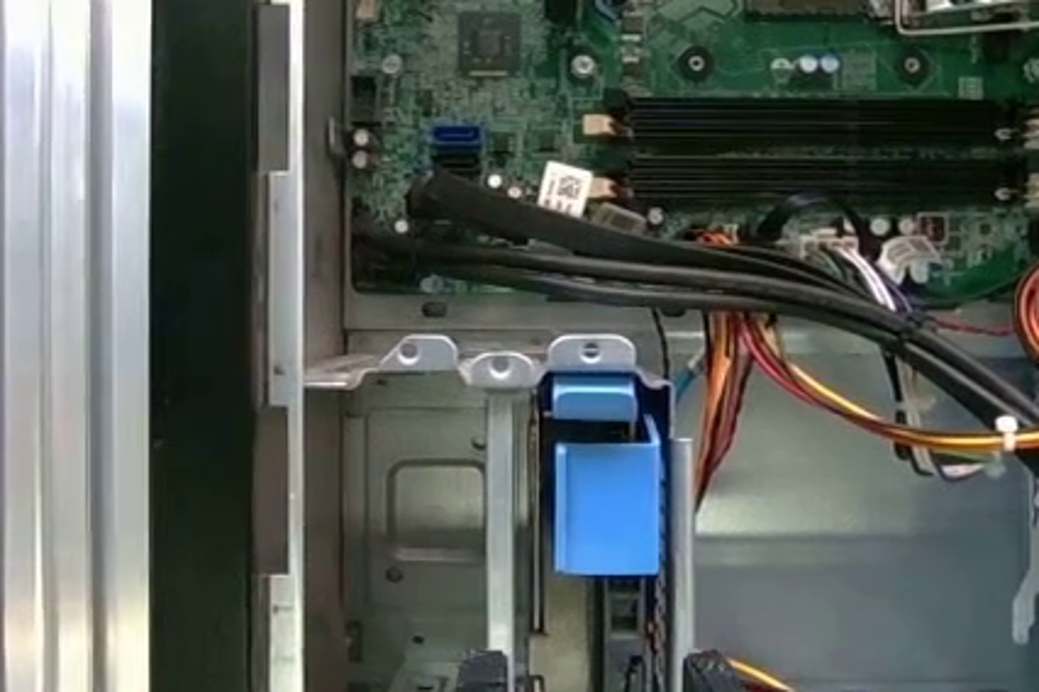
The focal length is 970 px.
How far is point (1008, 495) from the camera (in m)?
0.35
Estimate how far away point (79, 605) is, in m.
0.35
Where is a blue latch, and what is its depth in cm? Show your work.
Position in the image: (608, 486)
Endpoints: (607, 375), (610, 575)
Span in the image = √((610 - 607)² + (575 - 375)²) = 200 px
True span ≈ 4.0 cm
Depth = focal length · true span / span in the image = 970 · 4.0 / 200 = 19.4 cm
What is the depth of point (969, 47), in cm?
33.2
